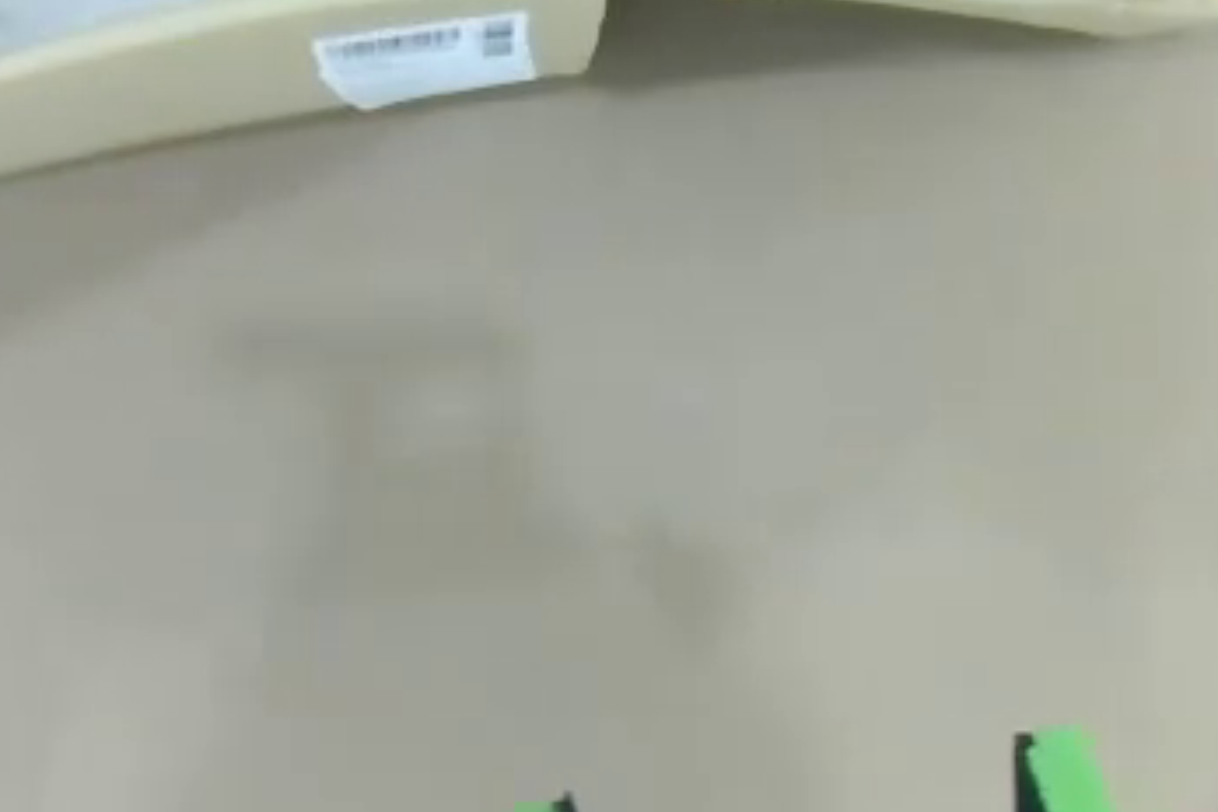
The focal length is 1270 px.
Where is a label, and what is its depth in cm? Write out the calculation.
Position in the image: (439, 57)
Edges: (324, 77), (529, 47)
Size in pixels = √((529 − 324)² + (77 − 47)²) = 207 px
True size ≈ 5.1 cm
Distance from the camera = focal length × true size / size in pixels = 1270 × 5.1 / 207 = 31.3 cm
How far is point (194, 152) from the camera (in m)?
0.36
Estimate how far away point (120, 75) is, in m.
0.26
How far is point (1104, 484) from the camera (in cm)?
39.6
